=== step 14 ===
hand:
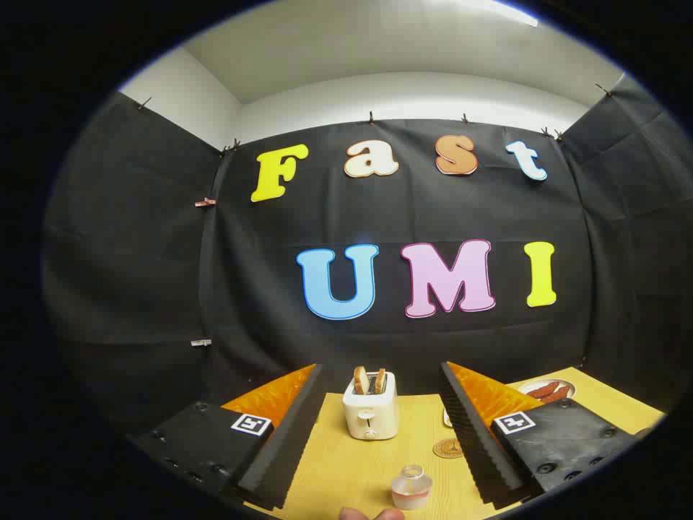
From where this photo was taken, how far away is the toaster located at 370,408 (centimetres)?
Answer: 42.0cm
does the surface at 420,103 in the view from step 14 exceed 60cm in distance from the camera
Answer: yes
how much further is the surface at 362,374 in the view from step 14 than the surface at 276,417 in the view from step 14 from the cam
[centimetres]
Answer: 46.3cm
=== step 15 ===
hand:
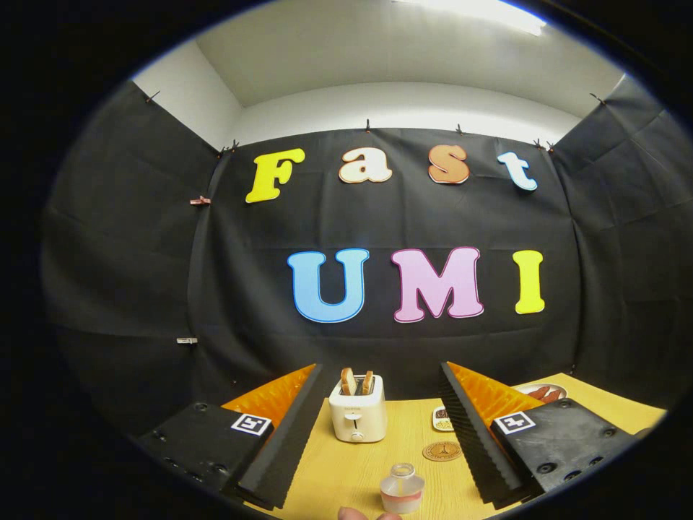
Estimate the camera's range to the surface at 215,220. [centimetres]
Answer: 98.1cm
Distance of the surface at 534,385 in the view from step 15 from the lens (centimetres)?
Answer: 48.8cm
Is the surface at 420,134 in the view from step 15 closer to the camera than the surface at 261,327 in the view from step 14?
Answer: no
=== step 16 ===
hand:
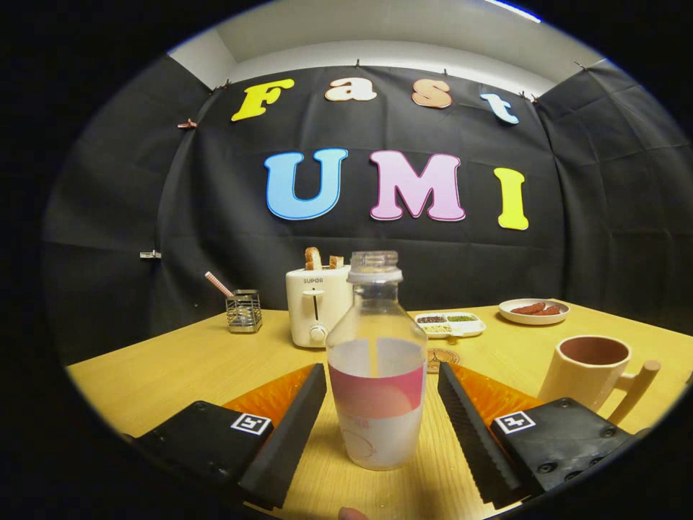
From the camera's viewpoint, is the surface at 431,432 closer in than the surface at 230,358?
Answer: yes
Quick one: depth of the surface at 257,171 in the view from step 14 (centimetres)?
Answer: 102.3cm
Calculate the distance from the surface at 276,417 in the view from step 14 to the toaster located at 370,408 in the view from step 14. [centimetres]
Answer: 45.2cm
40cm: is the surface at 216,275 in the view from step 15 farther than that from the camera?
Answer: yes
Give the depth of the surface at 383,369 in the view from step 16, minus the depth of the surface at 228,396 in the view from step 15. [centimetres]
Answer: -65.8cm
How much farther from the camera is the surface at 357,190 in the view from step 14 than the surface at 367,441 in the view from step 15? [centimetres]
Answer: 52.7cm
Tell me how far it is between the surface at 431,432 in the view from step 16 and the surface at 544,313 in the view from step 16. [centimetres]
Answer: 49.6cm
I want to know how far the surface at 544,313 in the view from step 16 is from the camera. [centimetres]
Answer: 42.5cm
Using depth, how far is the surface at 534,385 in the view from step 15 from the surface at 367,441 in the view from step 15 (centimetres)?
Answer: 59.4cm
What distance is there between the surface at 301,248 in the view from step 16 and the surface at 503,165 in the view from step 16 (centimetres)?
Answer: 90.5cm
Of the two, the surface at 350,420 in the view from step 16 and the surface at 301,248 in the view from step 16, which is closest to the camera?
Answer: the surface at 350,420 in the view from step 16
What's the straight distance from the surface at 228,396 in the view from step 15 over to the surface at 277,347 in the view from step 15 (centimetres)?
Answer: 40.8cm
